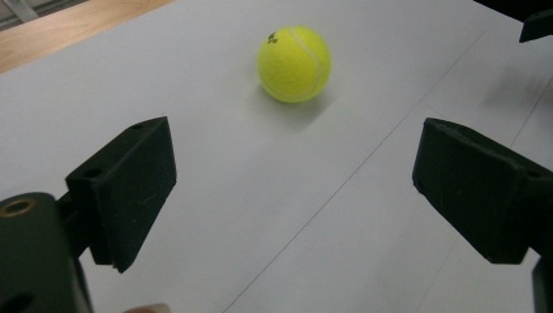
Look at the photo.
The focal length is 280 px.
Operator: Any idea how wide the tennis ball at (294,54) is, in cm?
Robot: 6.2 centimeters
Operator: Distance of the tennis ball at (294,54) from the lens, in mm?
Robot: 225 millimeters
